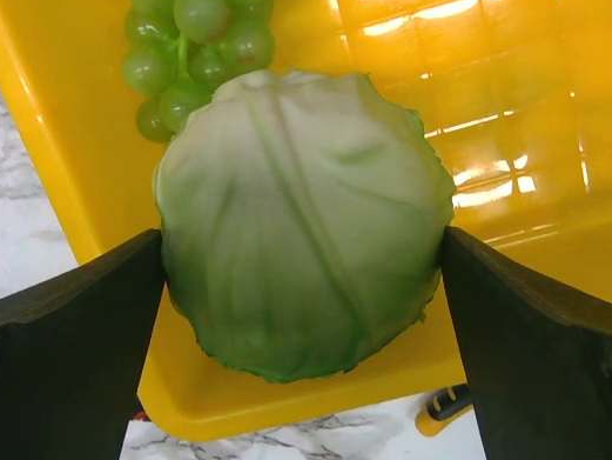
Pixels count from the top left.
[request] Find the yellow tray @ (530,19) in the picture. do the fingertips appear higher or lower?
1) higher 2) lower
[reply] 2
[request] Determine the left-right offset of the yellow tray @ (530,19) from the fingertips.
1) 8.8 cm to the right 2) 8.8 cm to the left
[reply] 1
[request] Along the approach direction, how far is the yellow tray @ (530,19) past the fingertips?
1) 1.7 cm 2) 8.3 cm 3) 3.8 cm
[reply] 2
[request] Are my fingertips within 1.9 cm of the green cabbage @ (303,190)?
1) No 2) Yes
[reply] 1
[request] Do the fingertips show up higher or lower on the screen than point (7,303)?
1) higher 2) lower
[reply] 1
